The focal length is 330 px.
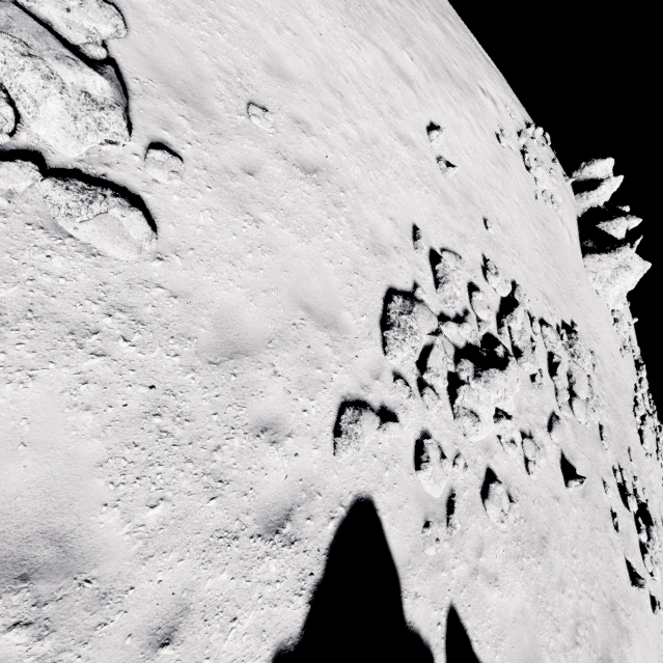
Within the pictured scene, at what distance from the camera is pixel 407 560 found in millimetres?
5289

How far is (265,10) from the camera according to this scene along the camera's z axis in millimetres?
7264

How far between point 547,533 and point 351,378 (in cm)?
750

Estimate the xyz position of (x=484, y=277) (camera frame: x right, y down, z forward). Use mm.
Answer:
(4747, -1678, 10332)

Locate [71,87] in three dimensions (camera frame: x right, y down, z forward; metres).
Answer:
(-2.87, -2.68, 3.66)

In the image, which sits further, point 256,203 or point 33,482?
point 256,203

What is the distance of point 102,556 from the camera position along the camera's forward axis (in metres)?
3.00

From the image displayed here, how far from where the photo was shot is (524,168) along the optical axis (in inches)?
658

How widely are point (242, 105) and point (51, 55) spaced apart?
2939mm

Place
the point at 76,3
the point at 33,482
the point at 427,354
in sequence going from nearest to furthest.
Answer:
the point at 33,482
the point at 76,3
the point at 427,354

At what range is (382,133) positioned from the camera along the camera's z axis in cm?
888

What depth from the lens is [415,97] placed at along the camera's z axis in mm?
10884

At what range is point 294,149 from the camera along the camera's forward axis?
21.3ft

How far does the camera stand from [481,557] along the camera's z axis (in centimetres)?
655

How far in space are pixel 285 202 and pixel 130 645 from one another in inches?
235

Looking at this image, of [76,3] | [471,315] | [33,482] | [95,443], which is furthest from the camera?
[471,315]

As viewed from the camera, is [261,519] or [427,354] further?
[427,354]

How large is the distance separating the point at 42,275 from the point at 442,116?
13032 millimetres

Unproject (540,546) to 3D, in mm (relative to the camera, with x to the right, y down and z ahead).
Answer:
(5142, 5297, 8171)

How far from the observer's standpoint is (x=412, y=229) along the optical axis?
27.7 ft

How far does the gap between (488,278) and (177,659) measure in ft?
34.6

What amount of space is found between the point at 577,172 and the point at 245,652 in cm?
3094

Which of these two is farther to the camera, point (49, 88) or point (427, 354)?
point (427, 354)
